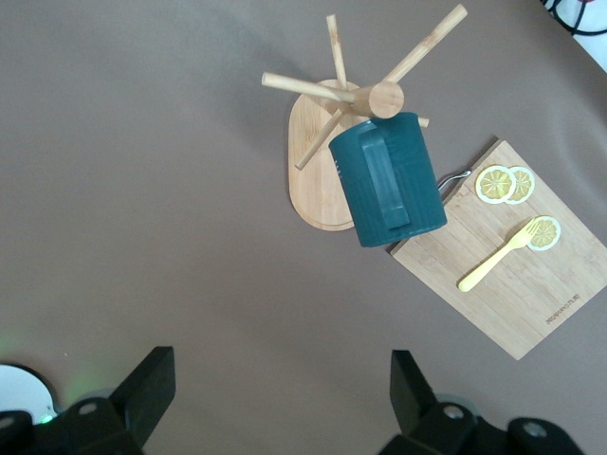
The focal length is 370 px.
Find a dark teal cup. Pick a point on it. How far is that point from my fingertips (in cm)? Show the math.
Where the fingertips would meet: pixel (283, 370), depth ≈ 16.4 cm
Dark teal cup: pixel (380, 155), depth ≈ 27.3 cm
Ahead = object depth - fingertip depth = 27.3 - 16.4 = 10.9 cm
Right of the fingertips ≈ 6.5 cm
Down from the fingertips ≈ -11.8 cm
Total distance = √(ahead² + right² + down²) = √(10.9² + 6.5² + (-11.8)²) = 17.3 cm
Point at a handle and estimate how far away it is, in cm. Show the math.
Pixel: (484, 269)
Opposite edges: (460, 290), (509, 246)
Size in the image = √((509 - 460)² + (290 - 246)²) = 66 px
Physical size ≈ 10.3 cm
Distance = focal length × physical size / size in the image = 370 × 10.3 / 66 = 57.7 cm
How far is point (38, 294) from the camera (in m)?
0.59
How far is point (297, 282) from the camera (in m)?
0.61
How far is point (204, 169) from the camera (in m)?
0.54
